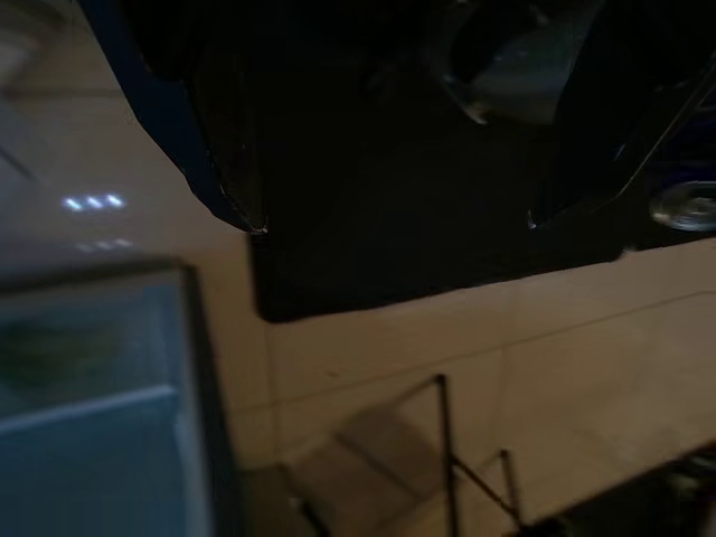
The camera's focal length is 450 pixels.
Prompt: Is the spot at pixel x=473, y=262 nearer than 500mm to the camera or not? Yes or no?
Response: no

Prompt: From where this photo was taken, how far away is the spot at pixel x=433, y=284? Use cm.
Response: About 83.5cm.

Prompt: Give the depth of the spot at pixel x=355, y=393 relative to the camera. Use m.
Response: Looks like 0.861m.

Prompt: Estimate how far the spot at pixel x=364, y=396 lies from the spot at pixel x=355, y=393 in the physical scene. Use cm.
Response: 2.1cm

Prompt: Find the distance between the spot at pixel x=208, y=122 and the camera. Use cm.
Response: It's roughly 7.2cm from the lens.

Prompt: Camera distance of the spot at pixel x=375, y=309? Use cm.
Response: Estimated at 83.1cm.

